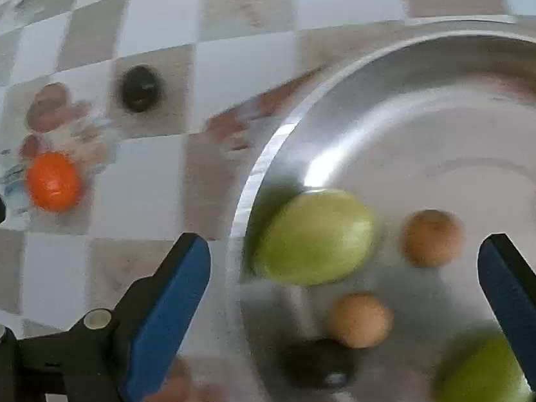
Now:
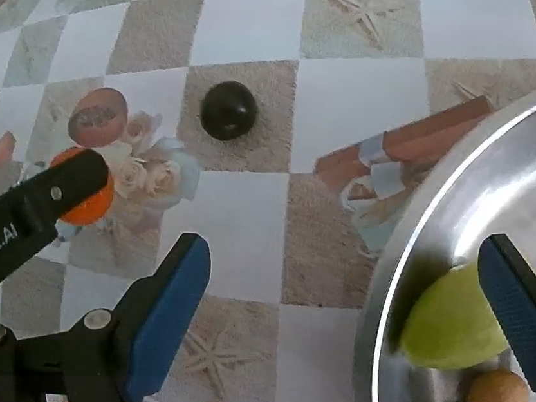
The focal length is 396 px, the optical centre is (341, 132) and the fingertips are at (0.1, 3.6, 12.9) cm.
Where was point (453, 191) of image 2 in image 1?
[300, 132]
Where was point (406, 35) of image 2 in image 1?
[282, 12]
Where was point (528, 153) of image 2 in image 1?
[378, 97]
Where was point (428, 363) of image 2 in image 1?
[281, 279]
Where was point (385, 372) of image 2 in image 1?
[247, 291]
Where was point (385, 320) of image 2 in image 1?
[242, 244]
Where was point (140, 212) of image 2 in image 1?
[79, 178]
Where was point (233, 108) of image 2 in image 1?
[141, 87]
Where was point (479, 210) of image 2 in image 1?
[331, 150]
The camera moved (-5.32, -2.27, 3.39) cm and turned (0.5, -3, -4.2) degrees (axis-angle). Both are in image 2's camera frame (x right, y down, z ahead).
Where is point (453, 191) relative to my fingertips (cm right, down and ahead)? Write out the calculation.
Same point in image 1: (300, 132)
Lens distortion: small
With the camera's turn undone = (300, 132) rotated by (-0.5, 3, 4.2) degrees = (321, 133)
Shift in x = 321 - 453 = -132 px
Pixels from centre = 321 - 341 = -20 px
Depth = (focal length * move right - pixels from centre * move ahead) / shift = (396 * (-5.32) - (-20) * 3.39) / (-132) = (-2106.72 - (-67.8)) / (-132) = -2038.92 / (-132) = 15.4 cm
Right of the camera ~ 4.6 cm
Down from the camera ~ 2.4 cm
From the fingertips = (right, down, depth) - fingertips = (4.6, 2.4, 15.4) - (0.1, 3.6, 12.9) = (4.5, -1.2, 2.5) cm
Between the fingers? no
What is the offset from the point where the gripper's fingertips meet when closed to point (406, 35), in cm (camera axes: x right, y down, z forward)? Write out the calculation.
Same point in image 1: (282, 12)
Lens distortion: small
With the camera's turn undone = (282, 12) rotated by (-0.5, 3, 4.2) degrees = (312, 13)
Shift in x = 312 - 406 = -94 px
Pixels from centre = 312 - 341 = -29 px
Depth = (focal length * move right - pixels from centre * move ahead) / shift = (396 * (-5.32) - (-29) * 3.39) / (-94) = (-2106.72 - (-98.31)) / (-94) = -2008.41 / (-94) = 21.4 cm
Right of the camera ~ 3.6 cm
Down from the camera ~ -5.4 cm
From the fingertips = (right, down, depth) - fingertips = (3.6, -5.4, 21.4) - (0.1, 3.6, 12.9) = (3.5, -9.0, 8.5) cm
Between the fingers? no
